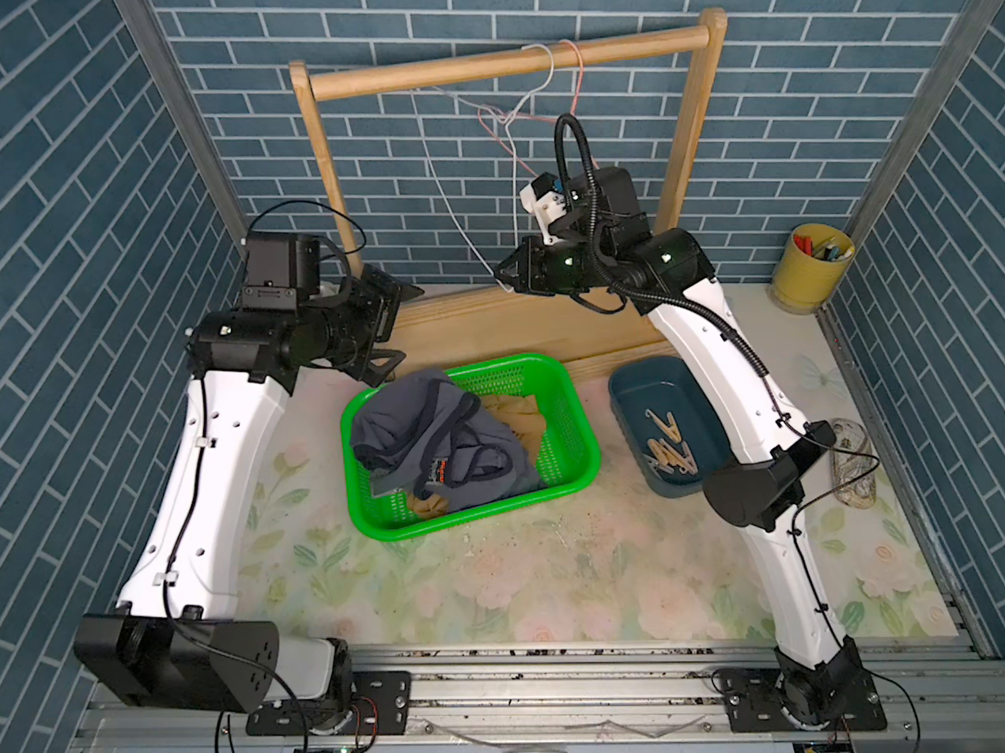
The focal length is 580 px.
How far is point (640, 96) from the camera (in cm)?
95.2
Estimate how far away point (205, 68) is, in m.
0.908
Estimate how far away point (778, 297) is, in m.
1.194
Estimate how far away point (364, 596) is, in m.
0.842
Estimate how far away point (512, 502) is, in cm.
83.6
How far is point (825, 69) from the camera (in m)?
0.915
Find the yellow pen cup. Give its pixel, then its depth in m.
(809, 270), 1.121 m
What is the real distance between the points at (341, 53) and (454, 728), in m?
0.965
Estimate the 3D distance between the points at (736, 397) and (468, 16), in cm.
67.0
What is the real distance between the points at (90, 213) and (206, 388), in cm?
48.0
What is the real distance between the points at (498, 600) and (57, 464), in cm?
58.6
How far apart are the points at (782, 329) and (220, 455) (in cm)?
107.0
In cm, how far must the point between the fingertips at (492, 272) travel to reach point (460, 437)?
25.8
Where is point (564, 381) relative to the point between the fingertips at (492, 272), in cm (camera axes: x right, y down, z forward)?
10.9, 15.9, 20.9
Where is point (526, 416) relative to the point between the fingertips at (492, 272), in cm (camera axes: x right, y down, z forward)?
4.5, 21.9, 21.7
